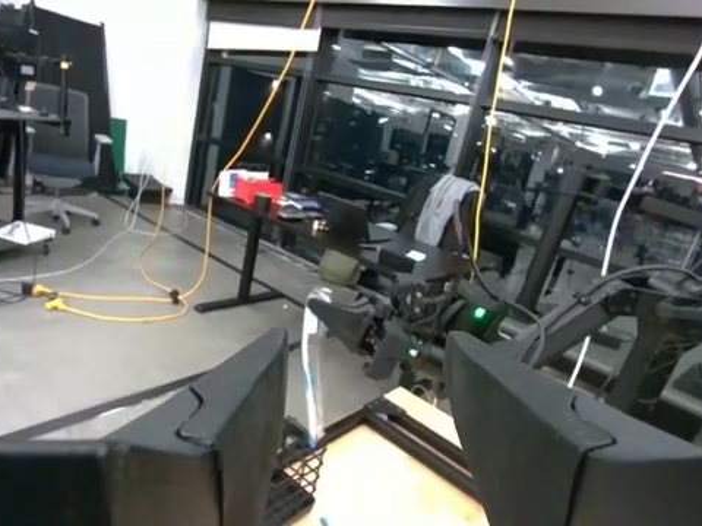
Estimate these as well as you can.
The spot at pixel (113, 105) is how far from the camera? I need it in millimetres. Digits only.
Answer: 4900
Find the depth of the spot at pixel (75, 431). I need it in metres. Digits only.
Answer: 1.77
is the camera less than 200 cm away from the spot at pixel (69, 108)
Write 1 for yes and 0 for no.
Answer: 0
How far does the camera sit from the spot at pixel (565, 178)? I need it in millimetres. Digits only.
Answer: 1103
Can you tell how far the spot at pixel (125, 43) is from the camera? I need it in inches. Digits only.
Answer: 186
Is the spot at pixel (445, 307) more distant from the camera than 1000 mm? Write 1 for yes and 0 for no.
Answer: 0
